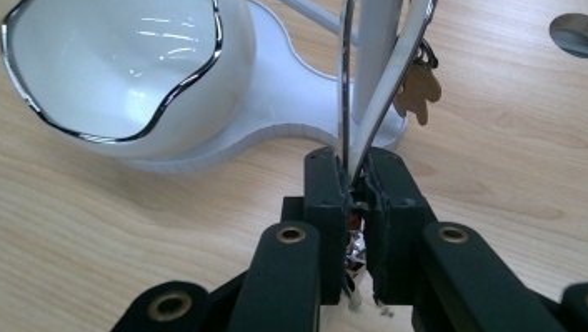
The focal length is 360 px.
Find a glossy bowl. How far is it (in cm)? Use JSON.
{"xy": [129, 35], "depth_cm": 24.6}
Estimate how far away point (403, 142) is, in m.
0.256
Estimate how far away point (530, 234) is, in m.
0.225
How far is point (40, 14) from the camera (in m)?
0.210
